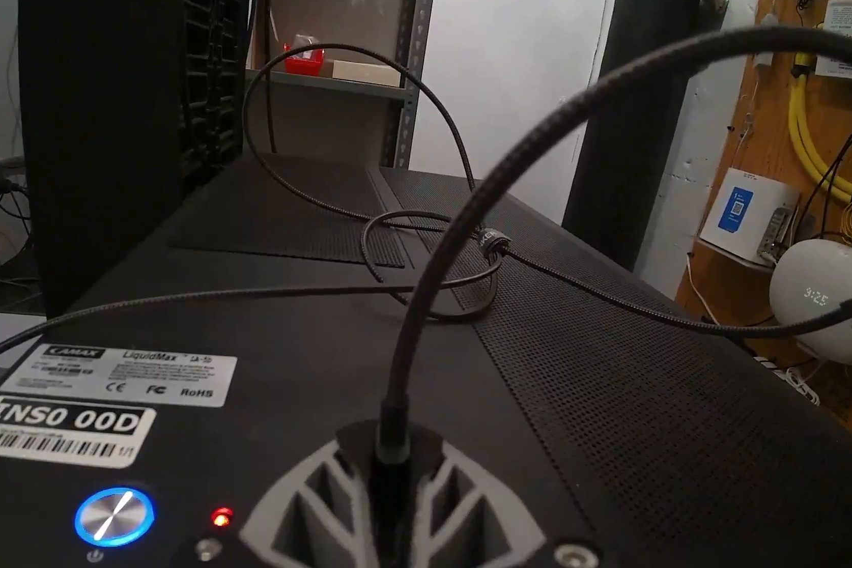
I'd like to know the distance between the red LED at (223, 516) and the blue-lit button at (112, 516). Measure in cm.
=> 2.5 cm
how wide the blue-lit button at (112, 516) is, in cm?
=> 1.8 cm
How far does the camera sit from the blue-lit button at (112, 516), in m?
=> 0.106 m
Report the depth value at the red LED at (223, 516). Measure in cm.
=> 11.2 cm
